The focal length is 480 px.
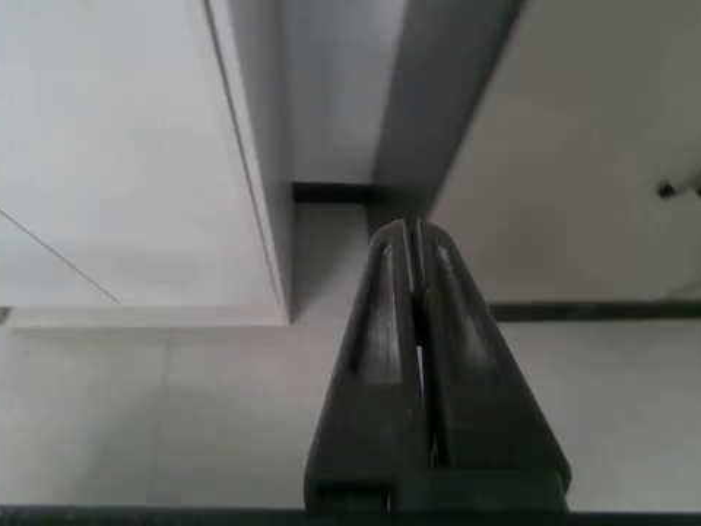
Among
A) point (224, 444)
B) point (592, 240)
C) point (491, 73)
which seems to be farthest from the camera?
point (224, 444)

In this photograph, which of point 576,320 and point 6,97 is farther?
point 576,320

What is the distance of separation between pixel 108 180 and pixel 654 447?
1211 millimetres

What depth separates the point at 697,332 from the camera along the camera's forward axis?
115.1 centimetres

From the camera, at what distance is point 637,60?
38.6cm

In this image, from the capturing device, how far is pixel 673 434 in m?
1.070

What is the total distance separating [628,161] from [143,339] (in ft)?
3.108

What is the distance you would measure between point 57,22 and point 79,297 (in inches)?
24.72

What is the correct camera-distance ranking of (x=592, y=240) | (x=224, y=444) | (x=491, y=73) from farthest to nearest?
(x=224, y=444) > (x=592, y=240) > (x=491, y=73)

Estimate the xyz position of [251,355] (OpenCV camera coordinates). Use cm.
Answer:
(-21.0, 19.9, 104.4)

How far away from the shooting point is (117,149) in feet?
1.514

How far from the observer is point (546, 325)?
3.706 feet

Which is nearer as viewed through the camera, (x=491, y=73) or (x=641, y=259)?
(x=491, y=73)

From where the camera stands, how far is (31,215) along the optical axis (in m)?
0.578

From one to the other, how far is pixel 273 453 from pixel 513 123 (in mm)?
811

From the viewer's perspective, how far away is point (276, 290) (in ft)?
2.790

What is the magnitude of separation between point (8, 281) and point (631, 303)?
117.6 cm

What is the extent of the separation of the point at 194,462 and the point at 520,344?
74.9 cm

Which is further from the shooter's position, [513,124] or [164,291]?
[164,291]

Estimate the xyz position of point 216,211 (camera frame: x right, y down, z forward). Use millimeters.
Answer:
(-155, -61, 571)

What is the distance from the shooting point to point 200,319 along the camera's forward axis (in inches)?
40.86

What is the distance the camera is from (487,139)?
47.0 centimetres

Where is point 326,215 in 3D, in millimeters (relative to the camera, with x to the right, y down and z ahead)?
(-56, -115, 1160)
